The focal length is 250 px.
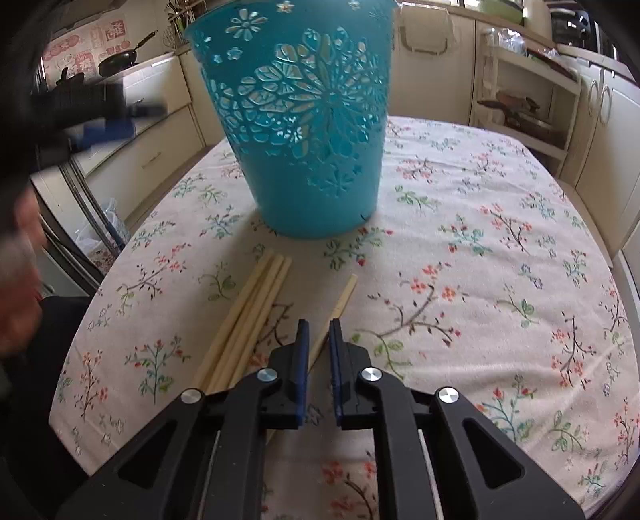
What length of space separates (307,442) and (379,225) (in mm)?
150

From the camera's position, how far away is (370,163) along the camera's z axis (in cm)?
14.5

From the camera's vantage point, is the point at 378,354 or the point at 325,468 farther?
the point at 378,354

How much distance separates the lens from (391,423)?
0.053m

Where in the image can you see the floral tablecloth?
[481, 248]

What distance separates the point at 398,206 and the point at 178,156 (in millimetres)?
1462

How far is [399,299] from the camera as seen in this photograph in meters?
0.137

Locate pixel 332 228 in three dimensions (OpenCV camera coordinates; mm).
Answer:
(9, -22, 171)

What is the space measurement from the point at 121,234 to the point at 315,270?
0.870 metres

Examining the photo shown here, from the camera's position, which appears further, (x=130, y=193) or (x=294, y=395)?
(x=130, y=193)

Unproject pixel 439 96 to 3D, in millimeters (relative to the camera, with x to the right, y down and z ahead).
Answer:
(483, -674, 753)

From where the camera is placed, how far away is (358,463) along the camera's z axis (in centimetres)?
8.0

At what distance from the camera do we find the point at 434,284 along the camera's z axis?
14.0 centimetres

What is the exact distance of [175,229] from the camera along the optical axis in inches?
8.20

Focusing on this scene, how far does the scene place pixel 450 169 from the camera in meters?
0.224

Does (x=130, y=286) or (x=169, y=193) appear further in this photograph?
(x=169, y=193)

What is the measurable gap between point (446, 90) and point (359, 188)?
0.982 metres

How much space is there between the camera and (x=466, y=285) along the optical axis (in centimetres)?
13.6
